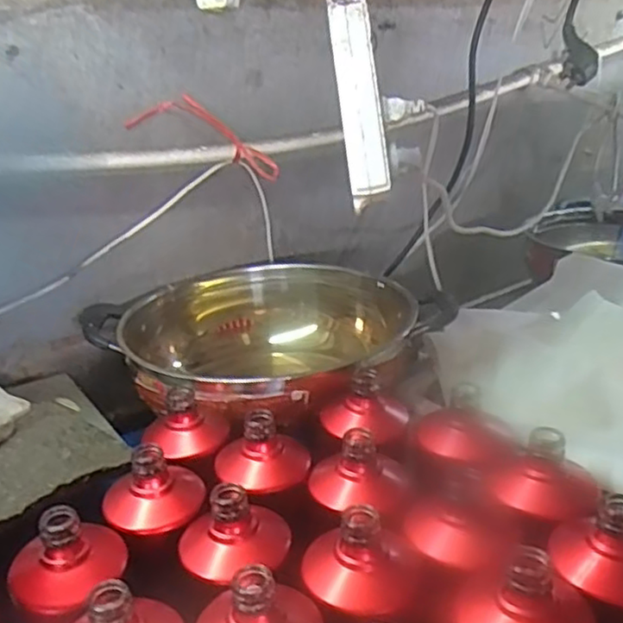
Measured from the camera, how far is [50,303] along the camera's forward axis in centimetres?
79.2

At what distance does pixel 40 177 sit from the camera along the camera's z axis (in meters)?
0.740

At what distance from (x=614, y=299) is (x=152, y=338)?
561 millimetres

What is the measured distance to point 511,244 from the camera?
1207mm

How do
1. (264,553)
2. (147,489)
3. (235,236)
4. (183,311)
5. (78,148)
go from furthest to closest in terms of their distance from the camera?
(235,236) → (183,311) → (78,148) → (147,489) → (264,553)

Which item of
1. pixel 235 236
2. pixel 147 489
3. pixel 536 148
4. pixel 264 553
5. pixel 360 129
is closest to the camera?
pixel 264 553

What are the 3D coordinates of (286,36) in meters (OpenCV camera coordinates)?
(-0.034, -0.349, 0.877)

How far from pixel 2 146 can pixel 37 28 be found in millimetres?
126

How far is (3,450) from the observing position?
62.7 cm

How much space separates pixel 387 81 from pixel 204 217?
1.100ft

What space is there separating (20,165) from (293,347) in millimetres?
377

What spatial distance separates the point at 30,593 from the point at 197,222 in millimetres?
543

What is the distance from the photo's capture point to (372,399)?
0.602 meters

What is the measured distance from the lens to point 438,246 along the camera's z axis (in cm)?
118.0

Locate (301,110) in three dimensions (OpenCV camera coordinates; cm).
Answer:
(-1.5, -27.0, 92.7)

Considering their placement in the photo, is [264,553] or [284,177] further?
[284,177]

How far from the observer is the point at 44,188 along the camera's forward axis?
0.750m

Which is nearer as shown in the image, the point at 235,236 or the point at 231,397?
the point at 231,397

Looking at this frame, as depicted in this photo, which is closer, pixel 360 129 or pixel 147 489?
pixel 147 489

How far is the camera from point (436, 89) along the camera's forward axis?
41.50 inches

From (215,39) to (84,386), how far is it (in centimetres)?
46.2

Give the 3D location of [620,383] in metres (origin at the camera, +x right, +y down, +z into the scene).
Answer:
(0.324, 0.076, 0.726)

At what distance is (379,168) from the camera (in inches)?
23.83
